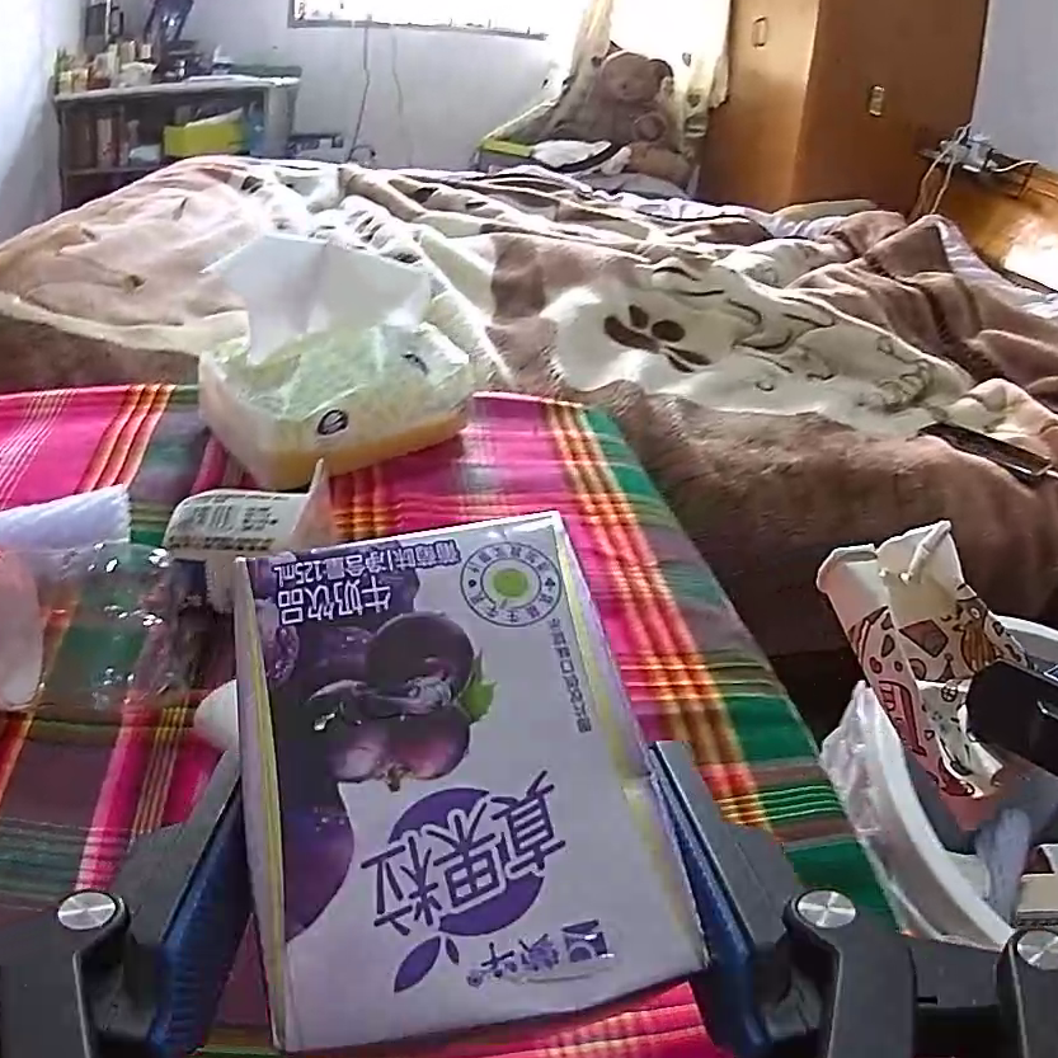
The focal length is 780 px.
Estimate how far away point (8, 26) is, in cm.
148.1
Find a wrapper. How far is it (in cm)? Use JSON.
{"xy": [915, 630], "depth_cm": 16.3}
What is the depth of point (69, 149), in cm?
199.3
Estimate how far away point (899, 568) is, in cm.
17.0
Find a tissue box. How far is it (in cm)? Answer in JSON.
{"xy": [330, 401], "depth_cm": 38.2}
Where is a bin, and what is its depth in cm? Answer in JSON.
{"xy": [902, 808], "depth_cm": 25.2}
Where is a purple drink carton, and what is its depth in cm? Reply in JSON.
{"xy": [457, 770], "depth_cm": 9.0}
